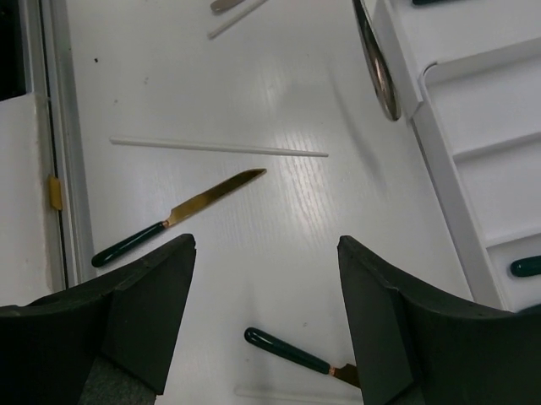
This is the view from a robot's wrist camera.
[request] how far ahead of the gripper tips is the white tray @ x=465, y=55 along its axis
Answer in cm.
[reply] 20.1
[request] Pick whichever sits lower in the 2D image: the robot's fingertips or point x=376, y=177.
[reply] the robot's fingertips
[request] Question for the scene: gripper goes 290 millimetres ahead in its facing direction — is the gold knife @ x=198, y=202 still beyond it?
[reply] no
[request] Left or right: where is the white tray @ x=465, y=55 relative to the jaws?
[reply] right
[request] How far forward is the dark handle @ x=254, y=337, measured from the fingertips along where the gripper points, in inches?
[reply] 0.6
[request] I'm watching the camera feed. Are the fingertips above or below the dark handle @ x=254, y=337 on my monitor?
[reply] above
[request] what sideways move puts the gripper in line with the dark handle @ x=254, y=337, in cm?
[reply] 1.5 to the left
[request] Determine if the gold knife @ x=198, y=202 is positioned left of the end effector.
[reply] yes
